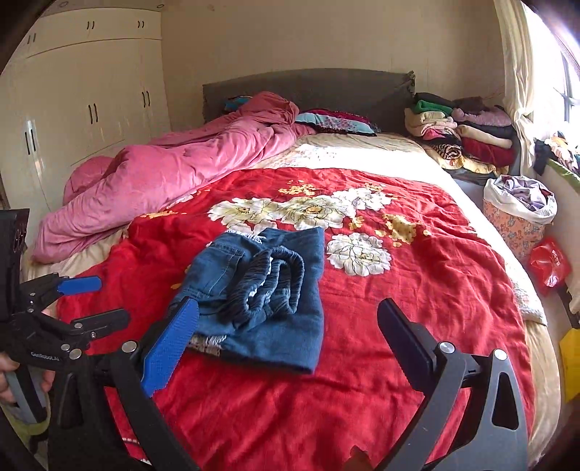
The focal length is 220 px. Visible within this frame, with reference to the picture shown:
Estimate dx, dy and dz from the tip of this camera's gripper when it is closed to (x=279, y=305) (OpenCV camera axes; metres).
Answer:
(-0.010, 0.039, 0.117)

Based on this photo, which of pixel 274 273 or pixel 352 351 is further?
pixel 274 273

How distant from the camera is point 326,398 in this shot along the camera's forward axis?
181mm

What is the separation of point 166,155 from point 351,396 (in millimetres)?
723

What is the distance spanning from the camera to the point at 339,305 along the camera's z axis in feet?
0.91

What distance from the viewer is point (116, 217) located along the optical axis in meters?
0.48

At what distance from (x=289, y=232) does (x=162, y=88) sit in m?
3.10

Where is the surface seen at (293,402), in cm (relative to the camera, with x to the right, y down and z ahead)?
(0.6, 16.7, 18.2)

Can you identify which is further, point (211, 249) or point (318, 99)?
point (318, 99)

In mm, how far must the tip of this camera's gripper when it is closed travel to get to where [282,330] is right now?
133

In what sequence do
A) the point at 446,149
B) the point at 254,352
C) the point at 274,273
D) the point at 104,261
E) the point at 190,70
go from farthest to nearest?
the point at 190,70 > the point at 446,149 > the point at 104,261 > the point at 274,273 > the point at 254,352

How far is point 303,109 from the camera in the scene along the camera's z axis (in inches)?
71.83

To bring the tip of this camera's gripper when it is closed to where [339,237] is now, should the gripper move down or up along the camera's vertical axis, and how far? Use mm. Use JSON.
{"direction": "up", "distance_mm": 38}

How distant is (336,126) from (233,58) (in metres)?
1.53

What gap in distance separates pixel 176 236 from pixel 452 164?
5.415 ft

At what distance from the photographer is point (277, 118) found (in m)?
1.38

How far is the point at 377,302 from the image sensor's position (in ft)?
0.90

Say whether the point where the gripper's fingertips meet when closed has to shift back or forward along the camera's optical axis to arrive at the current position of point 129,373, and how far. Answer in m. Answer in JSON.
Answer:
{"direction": "back", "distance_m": 0.080}

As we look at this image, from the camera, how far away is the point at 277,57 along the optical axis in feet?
5.66

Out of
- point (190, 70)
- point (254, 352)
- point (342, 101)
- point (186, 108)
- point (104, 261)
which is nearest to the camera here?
point (254, 352)

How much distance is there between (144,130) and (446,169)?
3.12m

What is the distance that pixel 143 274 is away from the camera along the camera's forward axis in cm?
35.3

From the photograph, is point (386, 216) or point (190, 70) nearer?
point (386, 216)

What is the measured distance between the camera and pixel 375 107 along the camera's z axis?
5.377 feet

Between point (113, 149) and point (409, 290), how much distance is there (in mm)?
2757

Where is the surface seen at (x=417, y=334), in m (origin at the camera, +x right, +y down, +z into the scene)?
(0.053, 0.039, 0.074)

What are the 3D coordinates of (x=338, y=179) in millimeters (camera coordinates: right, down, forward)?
(156, -184, 661)
